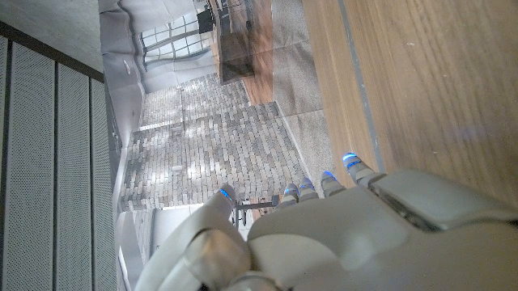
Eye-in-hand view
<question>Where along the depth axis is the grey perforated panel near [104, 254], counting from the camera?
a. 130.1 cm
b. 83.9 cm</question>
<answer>a. 130.1 cm</answer>
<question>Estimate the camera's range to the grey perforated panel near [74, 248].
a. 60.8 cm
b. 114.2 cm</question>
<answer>b. 114.2 cm</answer>
